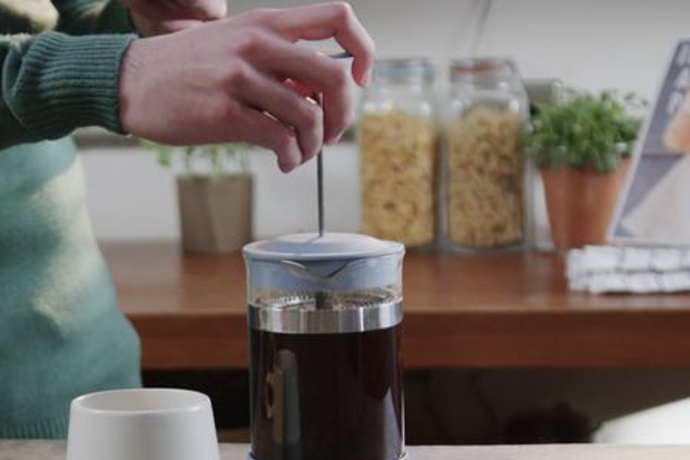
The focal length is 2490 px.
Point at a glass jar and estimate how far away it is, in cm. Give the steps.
Pixel: (399, 153)
Edge pixels: (399, 57), (399, 243)
Size in pixels = 243 - 57 = 186 px
True size ~ 18.7 cm
Depth = focal length * true size / size in pixels = 2490 * 18.7 / 186 = 250.3 cm
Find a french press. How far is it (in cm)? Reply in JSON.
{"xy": [326, 375], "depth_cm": 155.7}
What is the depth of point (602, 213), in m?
2.48
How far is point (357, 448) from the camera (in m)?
1.56
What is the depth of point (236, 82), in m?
1.53
